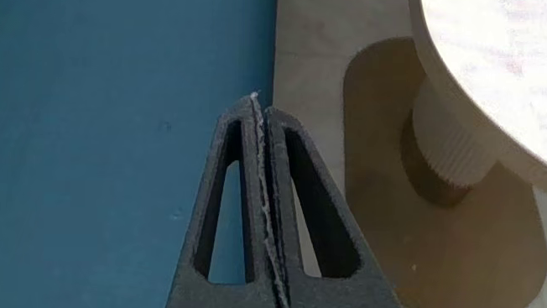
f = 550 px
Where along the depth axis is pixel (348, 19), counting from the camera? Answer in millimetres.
About 1509 mm.

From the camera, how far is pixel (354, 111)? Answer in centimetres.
About 127.4 cm.

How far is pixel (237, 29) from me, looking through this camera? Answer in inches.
About 29.7 in.

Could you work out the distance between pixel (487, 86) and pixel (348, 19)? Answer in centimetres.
About 121.8 cm.

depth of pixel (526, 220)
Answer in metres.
About 1.162 m.

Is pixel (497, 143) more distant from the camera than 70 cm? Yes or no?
No.

